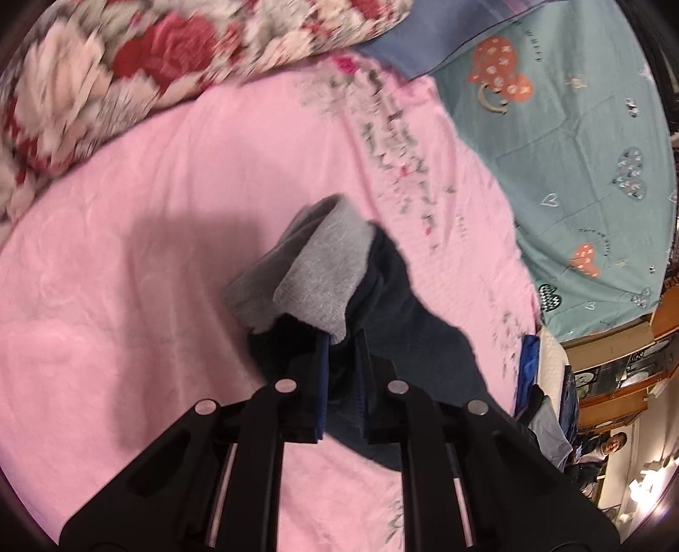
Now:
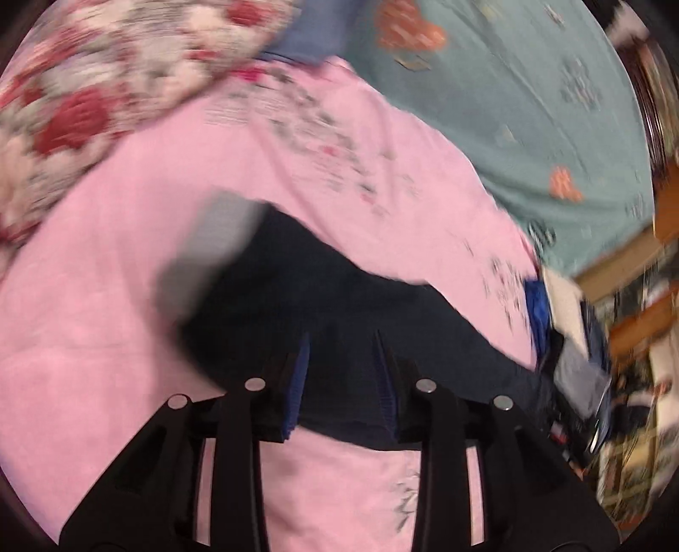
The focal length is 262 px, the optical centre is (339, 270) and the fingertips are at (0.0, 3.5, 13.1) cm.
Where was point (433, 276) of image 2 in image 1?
[461, 319]
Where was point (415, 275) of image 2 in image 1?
[449, 316]
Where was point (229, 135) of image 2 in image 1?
[318, 123]
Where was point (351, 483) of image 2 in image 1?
[364, 496]
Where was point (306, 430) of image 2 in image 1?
[336, 442]
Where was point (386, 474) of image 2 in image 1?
[390, 491]
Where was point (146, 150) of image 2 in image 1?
[229, 110]
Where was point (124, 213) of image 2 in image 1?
[192, 177]
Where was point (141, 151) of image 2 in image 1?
[224, 110]
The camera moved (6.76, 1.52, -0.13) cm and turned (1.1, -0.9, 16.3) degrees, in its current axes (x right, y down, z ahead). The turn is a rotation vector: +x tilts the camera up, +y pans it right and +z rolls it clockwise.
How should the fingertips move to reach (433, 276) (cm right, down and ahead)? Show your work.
Same point in image 1: (461, 319)
Lens distortion: too large to triangulate
Depth by eye: about 35.9 cm
Right of the camera: about 13.6 cm
Down from the camera: about 0.9 cm
Offset = (right, down, depth) - fingertips = (13.6, 0.9, 35.9) - (0.0, 3.5, 13.1) = (13.6, -2.6, 22.8) cm
Would closing now pinch that exact spot? no
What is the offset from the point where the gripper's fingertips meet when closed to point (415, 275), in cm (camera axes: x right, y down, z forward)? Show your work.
Same point in image 1: (449, 316)
Lens distortion: too large to triangulate
Depth by eye: about 33.8 cm
Right of the camera: about 10.1 cm
Down from the camera: about 0.7 cm
Offset = (right, down, depth) - fingertips = (10.1, 0.7, 33.8) - (0.0, 3.5, 13.1) = (10.1, -2.8, 20.7) cm
Would closing now pinch that exact spot? no
